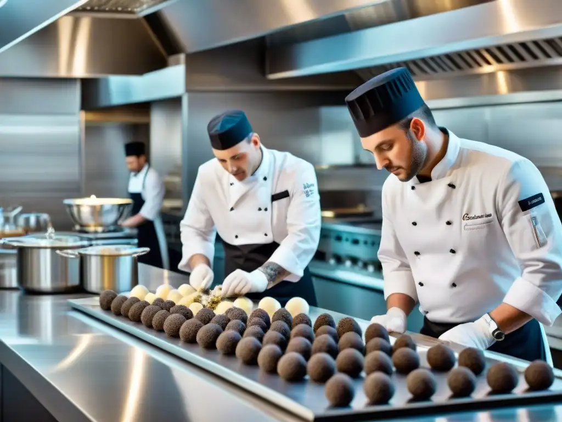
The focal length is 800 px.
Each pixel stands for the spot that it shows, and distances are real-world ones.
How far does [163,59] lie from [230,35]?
5.34 ft

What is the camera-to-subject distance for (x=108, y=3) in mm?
5352

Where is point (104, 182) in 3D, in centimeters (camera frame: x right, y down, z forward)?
(-155, -25, 701)

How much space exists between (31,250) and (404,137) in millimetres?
1572

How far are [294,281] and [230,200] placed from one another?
47 centimetres

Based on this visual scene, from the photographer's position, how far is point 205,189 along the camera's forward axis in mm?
3498

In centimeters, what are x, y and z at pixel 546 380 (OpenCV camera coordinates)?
(51, 33, 155)

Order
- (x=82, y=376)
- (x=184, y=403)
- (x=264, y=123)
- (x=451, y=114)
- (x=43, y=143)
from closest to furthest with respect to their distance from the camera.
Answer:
(x=184, y=403) → (x=82, y=376) → (x=451, y=114) → (x=264, y=123) → (x=43, y=143)

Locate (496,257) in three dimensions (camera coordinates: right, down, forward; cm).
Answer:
(63, 14, 232)

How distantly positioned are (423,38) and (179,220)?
290 cm

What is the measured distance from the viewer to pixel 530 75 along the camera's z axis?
12.6 ft

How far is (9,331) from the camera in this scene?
2.44 meters

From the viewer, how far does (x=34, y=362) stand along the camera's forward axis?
2.02 metres

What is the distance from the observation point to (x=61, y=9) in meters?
2.39

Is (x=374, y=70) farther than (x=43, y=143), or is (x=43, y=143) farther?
(x=43, y=143)

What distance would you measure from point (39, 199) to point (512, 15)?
4.76 m

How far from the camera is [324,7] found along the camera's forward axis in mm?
3273

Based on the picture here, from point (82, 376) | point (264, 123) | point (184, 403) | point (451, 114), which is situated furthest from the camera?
point (264, 123)

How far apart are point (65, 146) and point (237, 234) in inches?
147

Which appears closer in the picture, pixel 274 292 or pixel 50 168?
pixel 274 292

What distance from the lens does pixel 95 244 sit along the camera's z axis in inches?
190

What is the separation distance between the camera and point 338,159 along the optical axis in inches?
215

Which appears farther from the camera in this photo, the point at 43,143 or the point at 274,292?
the point at 43,143
